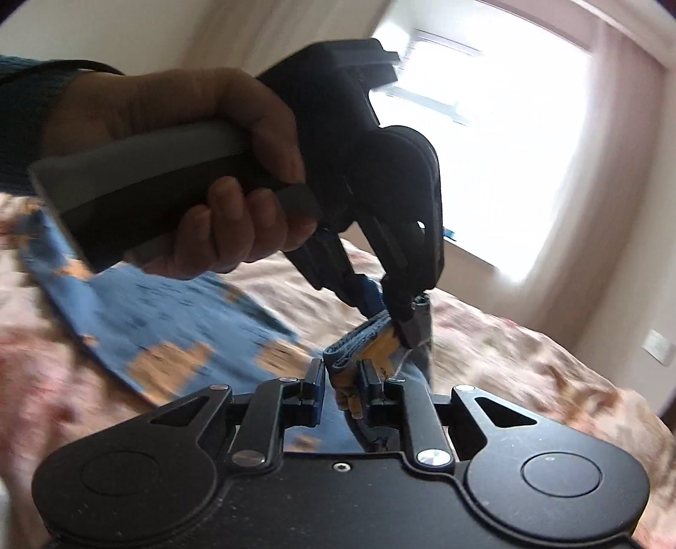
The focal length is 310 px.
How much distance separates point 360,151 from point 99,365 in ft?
0.749

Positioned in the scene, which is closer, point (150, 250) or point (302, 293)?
point (150, 250)

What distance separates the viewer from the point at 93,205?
0.231 feet

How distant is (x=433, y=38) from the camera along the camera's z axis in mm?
1979

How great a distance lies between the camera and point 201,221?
9.9 centimetres

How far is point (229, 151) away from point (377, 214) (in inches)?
2.63

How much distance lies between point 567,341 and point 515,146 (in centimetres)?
155.0

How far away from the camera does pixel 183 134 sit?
0.296 ft

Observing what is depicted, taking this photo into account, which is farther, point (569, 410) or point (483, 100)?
point (483, 100)

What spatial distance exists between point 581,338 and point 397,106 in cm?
214.8

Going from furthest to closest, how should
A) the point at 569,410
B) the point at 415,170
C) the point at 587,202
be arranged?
the point at 587,202 > the point at 569,410 > the point at 415,170

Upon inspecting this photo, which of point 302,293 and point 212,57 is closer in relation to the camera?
point 302,293

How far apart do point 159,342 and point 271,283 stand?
0.641 feet

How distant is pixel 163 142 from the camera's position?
0.085 meters

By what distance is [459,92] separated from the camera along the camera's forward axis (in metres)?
2.070

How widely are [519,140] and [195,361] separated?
8.624 ft

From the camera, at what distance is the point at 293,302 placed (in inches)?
15.32

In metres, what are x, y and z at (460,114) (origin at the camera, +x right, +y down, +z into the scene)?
(0.927, -1.396, 2.112)

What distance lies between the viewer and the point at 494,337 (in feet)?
1.586

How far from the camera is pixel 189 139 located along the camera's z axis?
3.59 inches

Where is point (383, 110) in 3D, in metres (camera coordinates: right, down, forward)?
(0.323, -1.462, 2.268)

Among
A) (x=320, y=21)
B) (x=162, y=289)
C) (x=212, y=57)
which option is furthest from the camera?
(x=212, y=57)

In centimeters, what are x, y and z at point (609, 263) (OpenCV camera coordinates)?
(140.0, -13.7, 122.7)
